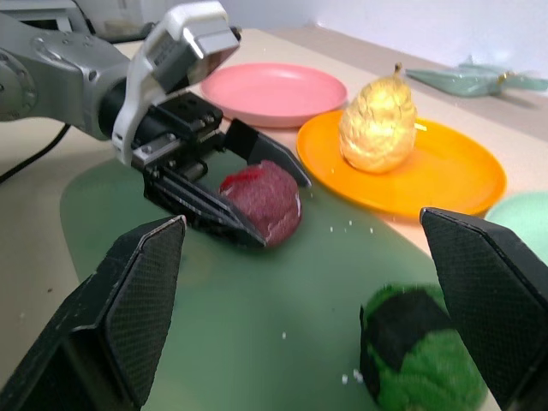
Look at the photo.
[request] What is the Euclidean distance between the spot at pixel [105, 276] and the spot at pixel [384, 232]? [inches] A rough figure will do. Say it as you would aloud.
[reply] nine inches
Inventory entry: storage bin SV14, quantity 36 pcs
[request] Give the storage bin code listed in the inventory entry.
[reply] SV14
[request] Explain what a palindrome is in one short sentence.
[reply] A palindrome is a word or phrase that reads the same forwards and backwards.
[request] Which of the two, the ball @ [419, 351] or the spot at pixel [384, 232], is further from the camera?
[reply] the spot at pixel [384, 232]
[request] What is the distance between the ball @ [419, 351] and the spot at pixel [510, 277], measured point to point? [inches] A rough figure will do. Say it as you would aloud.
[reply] three inches
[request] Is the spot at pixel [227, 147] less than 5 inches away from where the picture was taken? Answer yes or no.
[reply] no
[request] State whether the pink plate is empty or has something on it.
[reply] Empty
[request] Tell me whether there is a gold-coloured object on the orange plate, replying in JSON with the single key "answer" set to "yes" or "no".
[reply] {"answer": "yes"}
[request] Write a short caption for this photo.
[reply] Robot gripper grasping a toy among colourful plates
